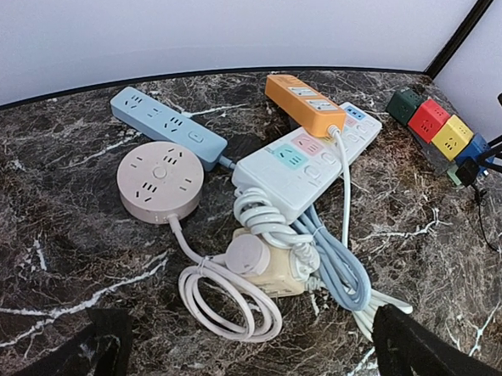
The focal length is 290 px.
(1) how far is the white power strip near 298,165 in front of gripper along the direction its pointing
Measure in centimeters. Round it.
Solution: 22 centimeters
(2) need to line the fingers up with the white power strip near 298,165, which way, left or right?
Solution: Right
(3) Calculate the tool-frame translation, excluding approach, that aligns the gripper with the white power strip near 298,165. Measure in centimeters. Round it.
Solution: Right 5 centimeters, then down 3 centimeters
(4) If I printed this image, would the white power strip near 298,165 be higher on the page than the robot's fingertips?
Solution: Yes
